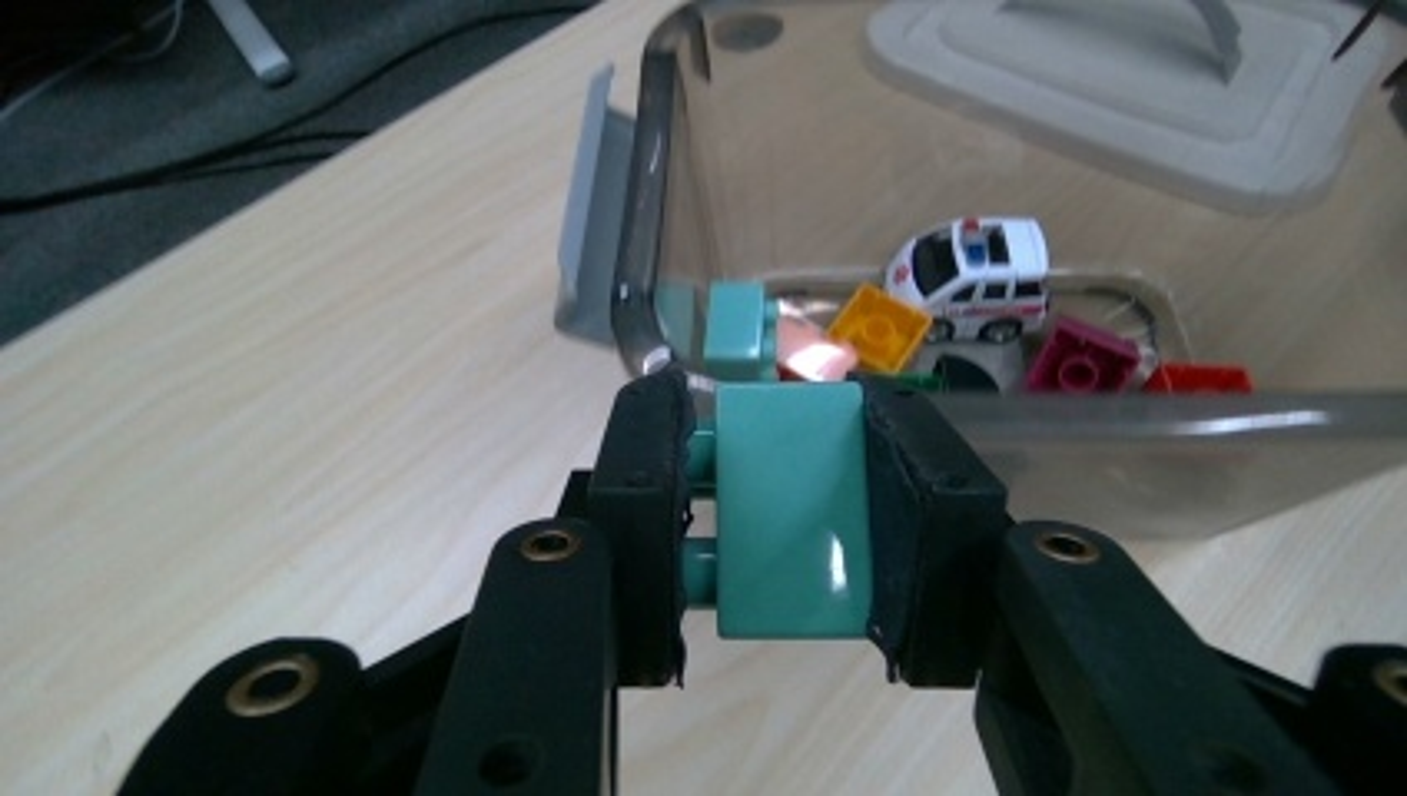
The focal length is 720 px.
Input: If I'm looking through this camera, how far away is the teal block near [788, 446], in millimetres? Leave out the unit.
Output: 97
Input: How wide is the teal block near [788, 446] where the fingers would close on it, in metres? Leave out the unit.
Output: 0.019
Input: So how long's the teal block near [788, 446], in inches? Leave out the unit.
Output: 1.3
